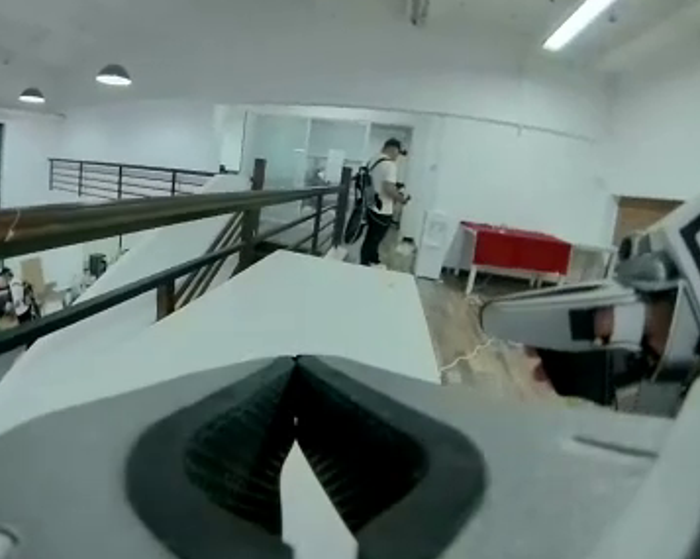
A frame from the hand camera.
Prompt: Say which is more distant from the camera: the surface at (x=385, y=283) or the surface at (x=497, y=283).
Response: surface at (x=497, y=283)

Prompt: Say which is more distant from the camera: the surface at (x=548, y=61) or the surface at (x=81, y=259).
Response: surface at (x=81, y=259)

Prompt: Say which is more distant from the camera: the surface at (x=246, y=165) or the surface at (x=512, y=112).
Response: surface at (x=246, y=165)

